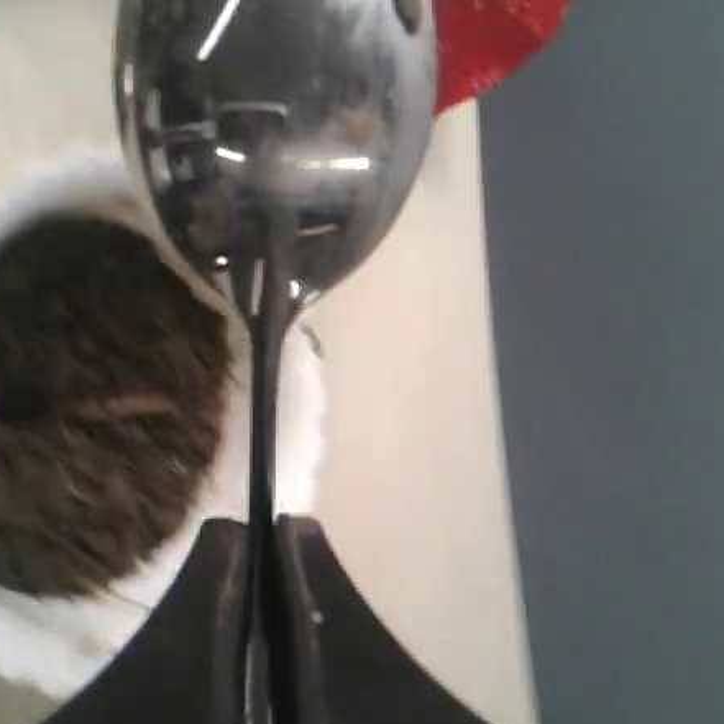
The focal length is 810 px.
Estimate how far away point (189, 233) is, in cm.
10.5
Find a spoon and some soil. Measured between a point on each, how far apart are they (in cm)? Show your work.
Spoon: at (276, 119), depth ≈ 9.8 cm
Soil: at (79, 386), depth ≈ 22.4 cm
Difference in the image plane ≈ 6.4 cm
Depth difference = 22.4 - 9.8 = 12.6 cm
Distance = √(difference in the image plane² + depth difference²) = √(6.4² + 12.6²) = 14.1 cm
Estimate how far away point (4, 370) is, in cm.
21.2
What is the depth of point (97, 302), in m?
0.222
